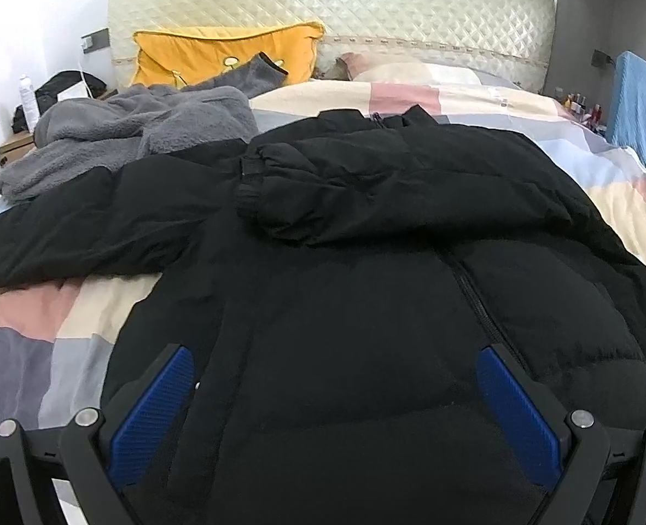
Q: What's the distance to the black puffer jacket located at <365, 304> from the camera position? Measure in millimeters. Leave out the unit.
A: 251
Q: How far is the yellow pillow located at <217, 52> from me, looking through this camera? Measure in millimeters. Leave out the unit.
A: 858
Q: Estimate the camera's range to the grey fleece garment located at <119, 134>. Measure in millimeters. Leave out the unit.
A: 518
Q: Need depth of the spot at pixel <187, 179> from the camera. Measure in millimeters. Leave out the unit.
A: 390
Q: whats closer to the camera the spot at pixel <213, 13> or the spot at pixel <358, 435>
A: spot at pixel <358, 435>
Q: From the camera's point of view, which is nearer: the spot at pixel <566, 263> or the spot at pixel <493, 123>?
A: spot at pixel <566, 263>
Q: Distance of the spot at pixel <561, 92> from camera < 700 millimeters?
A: No
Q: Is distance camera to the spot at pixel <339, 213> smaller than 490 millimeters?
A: Yes
